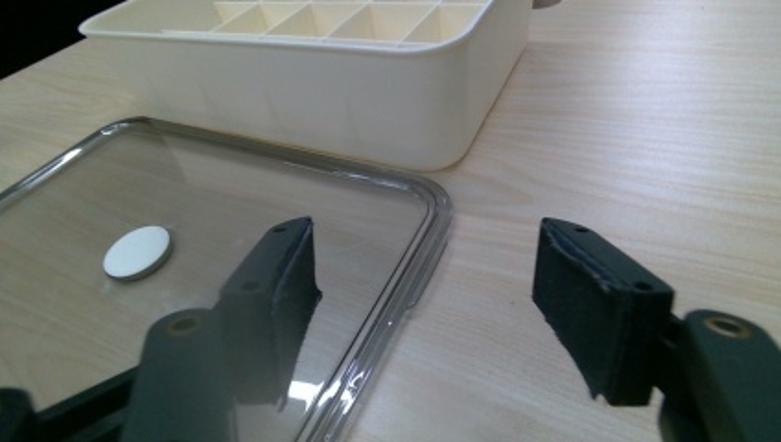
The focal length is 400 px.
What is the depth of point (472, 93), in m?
0.209
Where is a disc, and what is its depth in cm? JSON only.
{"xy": [137, 253], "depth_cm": 21.4}
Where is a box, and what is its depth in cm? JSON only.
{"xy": [350, 102], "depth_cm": 21.2}
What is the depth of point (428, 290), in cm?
17.9
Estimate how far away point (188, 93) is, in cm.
27.4
